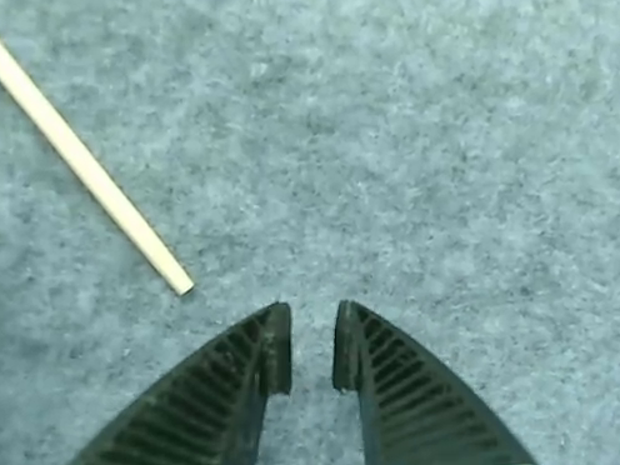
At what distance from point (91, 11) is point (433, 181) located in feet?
0.31

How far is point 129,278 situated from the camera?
0.473 feet

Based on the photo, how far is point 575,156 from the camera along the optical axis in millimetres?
146

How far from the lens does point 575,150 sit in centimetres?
14.6

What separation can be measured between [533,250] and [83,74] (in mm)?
123

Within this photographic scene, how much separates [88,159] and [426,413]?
9.8 centimetres

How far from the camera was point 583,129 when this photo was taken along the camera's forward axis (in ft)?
0.48

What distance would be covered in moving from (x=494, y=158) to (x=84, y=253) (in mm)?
107

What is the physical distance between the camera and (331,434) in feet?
0.49

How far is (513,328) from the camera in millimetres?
149

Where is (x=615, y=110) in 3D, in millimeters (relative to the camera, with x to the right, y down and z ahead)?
(81, -32, 146)

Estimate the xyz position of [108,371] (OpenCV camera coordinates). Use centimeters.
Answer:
(-5.1, 3.5, 14.6)

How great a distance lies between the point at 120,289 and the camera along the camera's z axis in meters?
0.14

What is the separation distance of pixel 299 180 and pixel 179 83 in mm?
38

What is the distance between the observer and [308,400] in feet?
0.49

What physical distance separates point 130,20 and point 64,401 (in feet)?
0.32

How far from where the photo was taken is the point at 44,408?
146 mm

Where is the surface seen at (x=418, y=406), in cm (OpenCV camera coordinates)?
(1.8, 2.9, 9.5)
